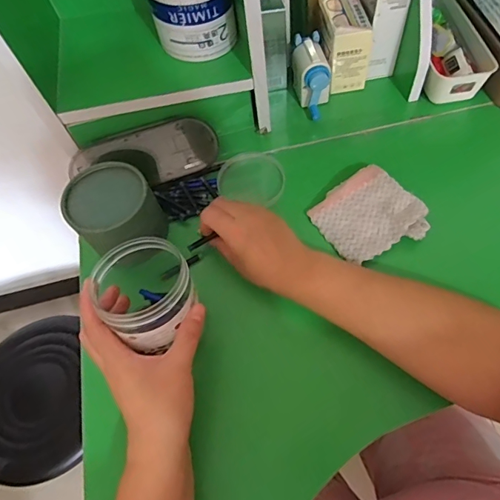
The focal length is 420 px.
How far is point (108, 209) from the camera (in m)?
0.42
